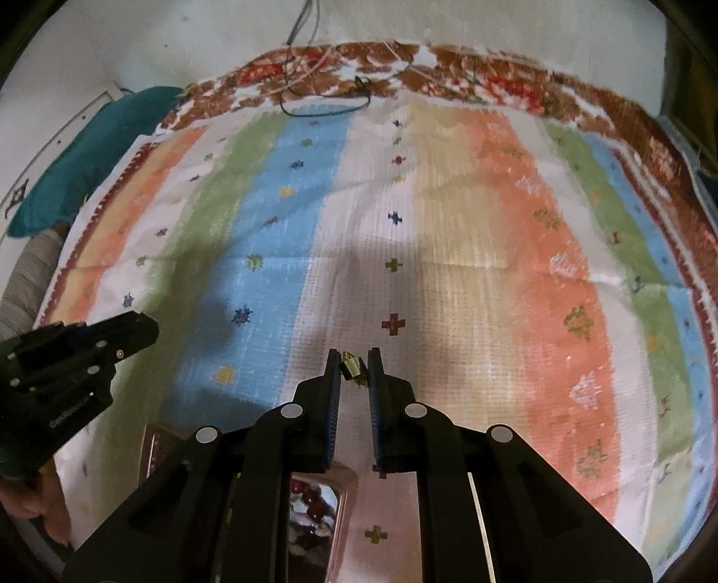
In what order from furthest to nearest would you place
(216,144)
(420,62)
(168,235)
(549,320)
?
(420,62)
(216,144)
(168,235)
(549,320)

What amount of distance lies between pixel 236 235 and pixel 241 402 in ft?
0.629

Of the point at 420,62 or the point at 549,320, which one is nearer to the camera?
the point at 549,320

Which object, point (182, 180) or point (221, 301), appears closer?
point (221, 301)

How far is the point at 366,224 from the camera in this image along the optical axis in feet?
0.913

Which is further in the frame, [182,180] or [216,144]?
[216,144]

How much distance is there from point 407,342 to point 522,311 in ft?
0.371

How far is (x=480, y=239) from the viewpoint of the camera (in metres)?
0.261

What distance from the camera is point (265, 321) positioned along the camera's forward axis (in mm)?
240

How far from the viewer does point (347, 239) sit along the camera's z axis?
0.893ft

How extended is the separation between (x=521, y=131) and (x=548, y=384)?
45.0cm

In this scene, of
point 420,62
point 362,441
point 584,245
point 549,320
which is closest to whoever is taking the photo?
point 362,441

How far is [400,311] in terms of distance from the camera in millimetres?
230

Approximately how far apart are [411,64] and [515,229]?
1.794 feet

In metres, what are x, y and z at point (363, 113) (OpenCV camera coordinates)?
(0.009, -0.320, 0.419)

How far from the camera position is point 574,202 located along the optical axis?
29.3 centimetres

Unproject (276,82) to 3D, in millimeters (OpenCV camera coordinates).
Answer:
(-214, -550, 545)

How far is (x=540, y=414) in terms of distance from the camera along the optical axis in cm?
17.5

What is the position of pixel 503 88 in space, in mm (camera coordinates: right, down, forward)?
(343, -484, 451)

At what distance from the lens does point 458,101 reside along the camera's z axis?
450 millimetres

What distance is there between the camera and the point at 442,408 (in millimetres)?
187

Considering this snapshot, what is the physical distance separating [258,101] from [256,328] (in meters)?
0.584

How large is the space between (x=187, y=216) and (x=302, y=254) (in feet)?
0.684
